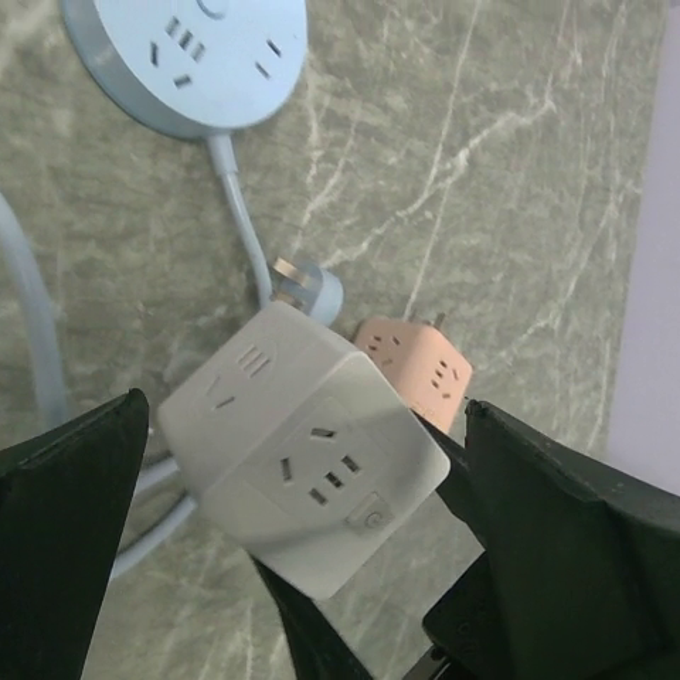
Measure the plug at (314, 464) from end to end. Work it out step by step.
Actual span ≈ 7.6 cm
Edges: (210, 360), (387, 537)
Span in the image = sqrt((387 - 210)^2 + (537 - 360)^2) = 250 px
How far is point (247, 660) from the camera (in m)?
0.32
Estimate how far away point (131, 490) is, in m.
0.14
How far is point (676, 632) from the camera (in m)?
0.06
